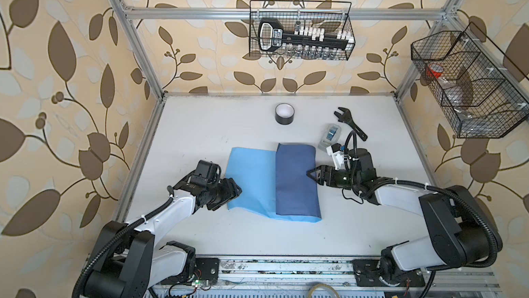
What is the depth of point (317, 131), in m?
1.078
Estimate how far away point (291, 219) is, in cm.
86.1
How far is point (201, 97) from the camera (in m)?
1.230
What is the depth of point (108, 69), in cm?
89.0
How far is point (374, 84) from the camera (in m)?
1.209
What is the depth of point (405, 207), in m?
0.578
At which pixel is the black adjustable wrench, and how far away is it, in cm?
(344, 115), 113.1 cm
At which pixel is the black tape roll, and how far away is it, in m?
(284, 112), 1.146 m
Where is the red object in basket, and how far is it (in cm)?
(434, 71), 81.4 cm
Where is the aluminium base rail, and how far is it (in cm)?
(236, 274), 76.4 cm
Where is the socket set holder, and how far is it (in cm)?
(301, 42), 87.2 cm
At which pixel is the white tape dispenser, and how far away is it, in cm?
(331, 133), 102.1 cm
